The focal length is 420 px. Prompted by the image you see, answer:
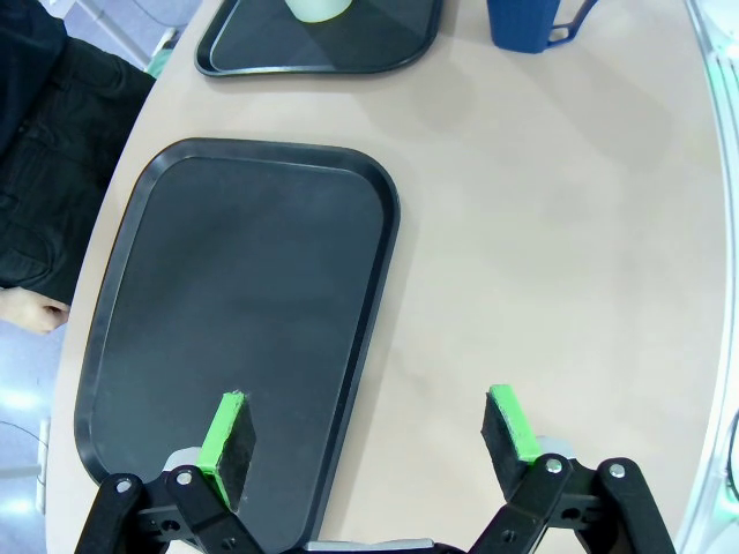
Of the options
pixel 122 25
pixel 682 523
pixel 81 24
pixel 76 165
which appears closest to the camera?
pixel 682 523

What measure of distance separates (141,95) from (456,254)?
0.479m

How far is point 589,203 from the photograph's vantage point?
11.21 inches

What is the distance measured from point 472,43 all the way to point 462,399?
311 millimetres

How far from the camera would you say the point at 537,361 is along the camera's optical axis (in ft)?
0.889

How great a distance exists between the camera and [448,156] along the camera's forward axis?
0.316m

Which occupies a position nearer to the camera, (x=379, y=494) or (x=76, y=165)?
(x=379, y=494)

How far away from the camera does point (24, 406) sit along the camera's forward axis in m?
1.465

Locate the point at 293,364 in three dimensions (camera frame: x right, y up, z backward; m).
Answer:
(-0.056, -0.059, -0.303)

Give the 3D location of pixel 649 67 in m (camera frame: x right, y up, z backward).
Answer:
(0.267, 0.206, -0.294)

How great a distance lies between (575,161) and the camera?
0.293 meters

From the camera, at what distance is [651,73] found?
0.959 feet

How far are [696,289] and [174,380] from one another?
43.0 cm

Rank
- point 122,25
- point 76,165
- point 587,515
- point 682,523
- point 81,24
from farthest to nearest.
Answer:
1. point 122,25
2. point 81,24
3. point 76,165
4. point 682,523
5. point 587,515

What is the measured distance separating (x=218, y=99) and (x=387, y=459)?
1.215 ft

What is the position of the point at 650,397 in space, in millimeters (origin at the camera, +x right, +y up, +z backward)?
(204, -82, -246)

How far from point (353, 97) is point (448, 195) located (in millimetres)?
129

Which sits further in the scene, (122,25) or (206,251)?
(122,25)

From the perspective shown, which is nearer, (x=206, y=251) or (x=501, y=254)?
(x=501, y=254)

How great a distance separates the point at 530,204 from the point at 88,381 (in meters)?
0.428

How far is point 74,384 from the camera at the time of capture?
0.352 metres

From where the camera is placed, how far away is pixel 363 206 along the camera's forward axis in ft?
1.043

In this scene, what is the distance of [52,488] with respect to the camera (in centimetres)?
33.5
